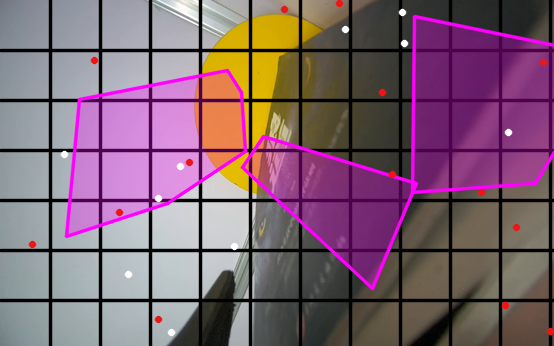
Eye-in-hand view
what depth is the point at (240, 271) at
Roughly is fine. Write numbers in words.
Three hundred ninety-two millimetres
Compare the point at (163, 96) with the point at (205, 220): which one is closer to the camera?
The point at (163, 96)
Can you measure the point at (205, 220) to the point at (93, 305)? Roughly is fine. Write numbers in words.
Two hundred sixty-nine millimetres
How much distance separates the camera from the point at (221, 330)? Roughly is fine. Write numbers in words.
Seventy-seven millimetres
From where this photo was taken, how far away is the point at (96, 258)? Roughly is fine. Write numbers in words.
Three hundred fifty-four millimetres
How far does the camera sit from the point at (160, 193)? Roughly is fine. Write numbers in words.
Three hundred forty-three millimetres
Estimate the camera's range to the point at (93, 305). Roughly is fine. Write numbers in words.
Three hundred seventy-nine millimetres
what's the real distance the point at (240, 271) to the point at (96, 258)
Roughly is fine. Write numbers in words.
Two hundred sixty-two millimetres
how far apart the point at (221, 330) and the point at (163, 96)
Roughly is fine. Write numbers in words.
Three hundred nineteen millimetres
